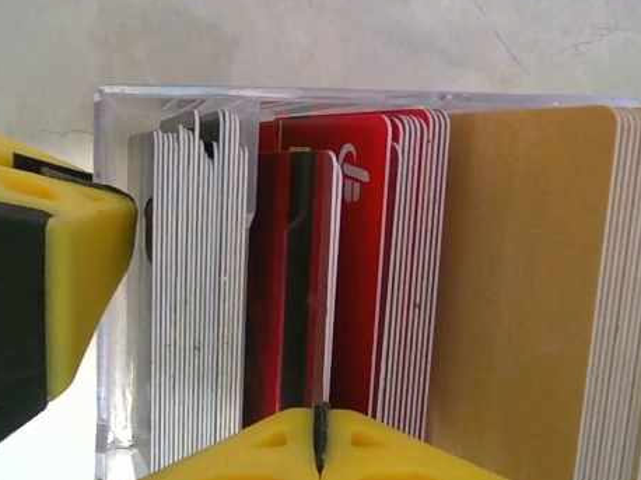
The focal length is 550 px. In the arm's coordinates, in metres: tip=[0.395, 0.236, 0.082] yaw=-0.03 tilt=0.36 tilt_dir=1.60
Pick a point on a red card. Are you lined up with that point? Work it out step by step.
Red card: at (290, 276)
Going straight down, the gripper lands at: (323, 330)
Error right in the image ≈ -0.005 m
Error up in the image ≈ 0.026 m
Image right, in the arm's axes = (cos(yaw), sin(yaw)) = (cos(-0.03), sin(-0.03)) = (1.000, -0.030)
Image up, in the arm's axes = (-sin(yaw), cos(yaw)) = (0.030, 1.000)
Move = error right × image right + error up × image up = -0.005 × (1.000, -0.030) + 0.026 × (0.030, 1.000) = (-0.004, 0.026) m
New position = tip + move = (0.395, 0.236) + (-0.004, 0.026) = (0.391, 0.262) m
Length of the move = √((-0.004)² + 0.026²) = 0.026 m
Lined up (within 0.02 m)? 0.026 ≥ 0.02, so no
